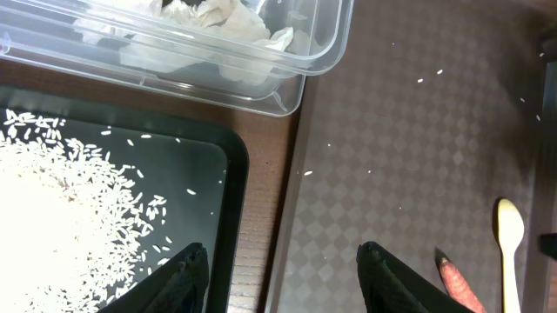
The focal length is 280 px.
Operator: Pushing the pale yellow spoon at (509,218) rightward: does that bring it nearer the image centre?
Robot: no
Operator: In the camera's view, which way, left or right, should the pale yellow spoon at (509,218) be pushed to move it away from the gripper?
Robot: right
